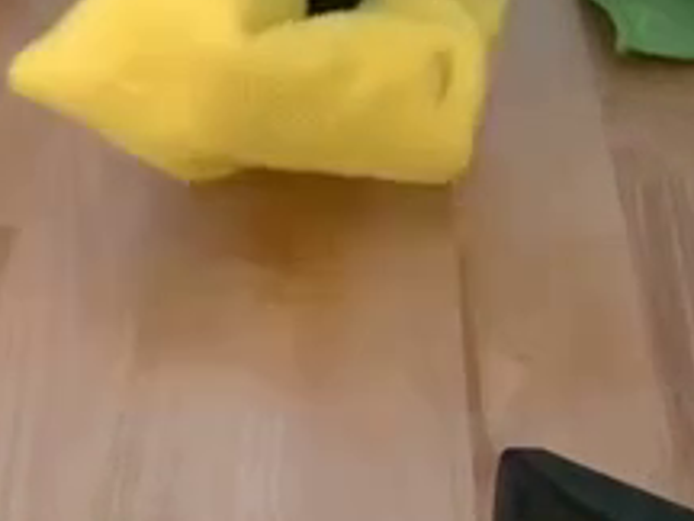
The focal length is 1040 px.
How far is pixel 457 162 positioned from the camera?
0.294m

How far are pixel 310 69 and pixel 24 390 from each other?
0.398 ft

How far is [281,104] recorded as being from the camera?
0.269 m

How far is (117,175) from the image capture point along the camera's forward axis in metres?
0.349

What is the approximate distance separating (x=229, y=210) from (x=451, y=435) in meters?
0.106

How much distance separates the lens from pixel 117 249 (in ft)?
1.068

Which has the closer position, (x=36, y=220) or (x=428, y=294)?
(x=428, y=294)

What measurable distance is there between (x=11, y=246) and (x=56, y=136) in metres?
0.053

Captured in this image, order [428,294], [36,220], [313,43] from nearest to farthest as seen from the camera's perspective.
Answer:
[313,43]
[428,294]
[36,220]

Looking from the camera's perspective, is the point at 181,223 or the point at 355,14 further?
the point at 181,223

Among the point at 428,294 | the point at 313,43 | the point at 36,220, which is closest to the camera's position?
the point at 313,43

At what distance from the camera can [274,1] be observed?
268 millimetres

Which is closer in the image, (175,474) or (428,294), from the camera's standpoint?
(175,474)

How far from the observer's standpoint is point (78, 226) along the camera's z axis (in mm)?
334

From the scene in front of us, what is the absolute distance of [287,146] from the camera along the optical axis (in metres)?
0.282

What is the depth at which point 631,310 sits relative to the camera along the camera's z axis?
0.977 feet

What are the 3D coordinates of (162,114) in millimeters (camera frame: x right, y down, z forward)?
(-49, -38, 271)

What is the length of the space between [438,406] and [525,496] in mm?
175

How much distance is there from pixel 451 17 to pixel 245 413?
4.55 inches

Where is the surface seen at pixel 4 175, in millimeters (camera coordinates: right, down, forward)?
(-120, -30, 353)

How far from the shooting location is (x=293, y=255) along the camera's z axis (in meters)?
0.319

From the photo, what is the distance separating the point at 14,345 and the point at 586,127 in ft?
0.622

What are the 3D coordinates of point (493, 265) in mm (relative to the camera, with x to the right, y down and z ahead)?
(40, 2, 312)
